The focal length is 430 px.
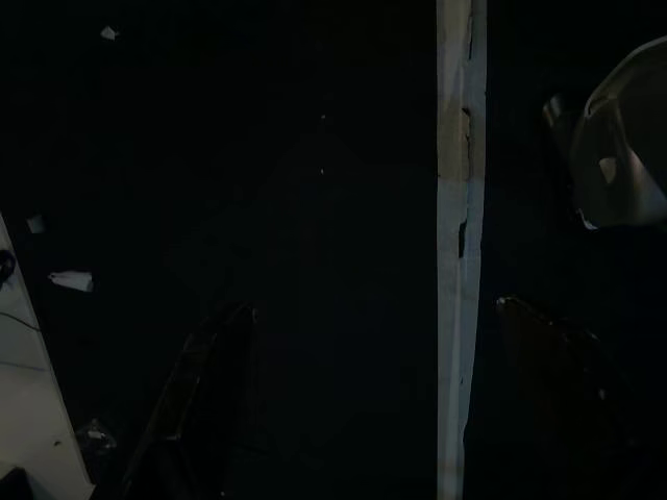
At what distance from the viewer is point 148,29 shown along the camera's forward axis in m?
0.55

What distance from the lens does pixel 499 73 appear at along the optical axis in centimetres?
47.7

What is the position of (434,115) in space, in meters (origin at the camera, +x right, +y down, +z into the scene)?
(0.114, -0.158, 0.500)

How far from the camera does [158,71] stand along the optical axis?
0.56 metres

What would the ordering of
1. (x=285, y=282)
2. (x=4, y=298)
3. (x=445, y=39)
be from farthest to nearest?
(x=4, y=298), (x=285, y=282), (x=445, y=39)

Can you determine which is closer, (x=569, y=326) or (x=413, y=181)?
(x=569, y=326)

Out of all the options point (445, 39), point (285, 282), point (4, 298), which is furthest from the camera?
point (4, 298)

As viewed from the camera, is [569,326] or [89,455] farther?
[89,455]

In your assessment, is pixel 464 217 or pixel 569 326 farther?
pixel 464 217

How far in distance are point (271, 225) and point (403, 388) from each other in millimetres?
298

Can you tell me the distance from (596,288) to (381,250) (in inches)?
10.44

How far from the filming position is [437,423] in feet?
2.03

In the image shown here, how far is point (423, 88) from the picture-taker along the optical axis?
0.50 m

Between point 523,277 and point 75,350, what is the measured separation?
78.7 cm

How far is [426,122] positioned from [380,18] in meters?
0.13

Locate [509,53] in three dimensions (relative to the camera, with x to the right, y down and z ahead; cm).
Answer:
(19.1, -21.8, 47.1)

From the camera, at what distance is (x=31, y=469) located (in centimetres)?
97.6

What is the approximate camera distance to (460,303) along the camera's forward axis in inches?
21.70

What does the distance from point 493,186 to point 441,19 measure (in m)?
0.20

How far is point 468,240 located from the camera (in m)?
0.53

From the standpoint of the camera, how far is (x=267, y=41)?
52.7 centimetres

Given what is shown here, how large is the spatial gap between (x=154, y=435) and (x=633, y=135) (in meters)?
0.28

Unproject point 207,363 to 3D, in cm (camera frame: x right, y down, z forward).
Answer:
(-2.4, 2.1, 7.8)
